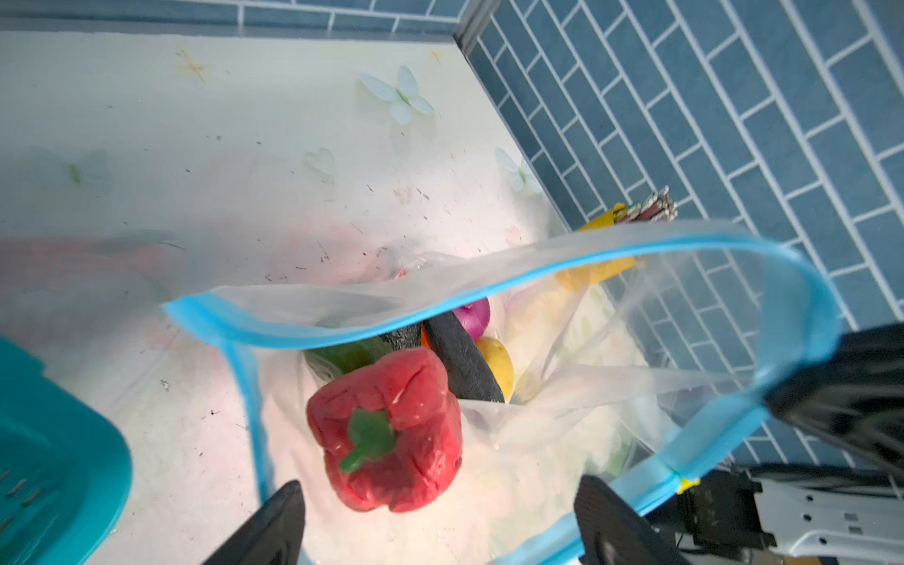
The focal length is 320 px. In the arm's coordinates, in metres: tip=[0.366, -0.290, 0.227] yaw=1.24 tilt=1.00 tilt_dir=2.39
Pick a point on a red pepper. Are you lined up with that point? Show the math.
Red pepper: pixel (400, 450)
Going straight down, the gripper lands at: (379, 483)
Gap right in the picture ≈ 0.006 m
Gap up in the picture ≈ 0.011 m
Picture right, in the arm's axes = (cos(yaw), sin(yaw)) = (cos(1.24), sin(1.24)) = (0.325, 0.946)
Picture up, in the arm's axes = (-sin(yaw), cos(yaw)) = (-0.946, 0.325)
Move = gap right * picture right + gap up * picture up = 0.006 * (0.325, 0.946) + 0.011 * (-0.946, 0.325) = (-0.008, 0.009) m
Goal = tip + move = (0.366, -0.290) + (-0.008, 0.009) = (0.358, -0.281) m
Distance to move = sqrt((-0.008)^2 + 0.009^2) = 0.012 m
Lined up (within 0.02 m)? 0.012 < 0.02, so yes
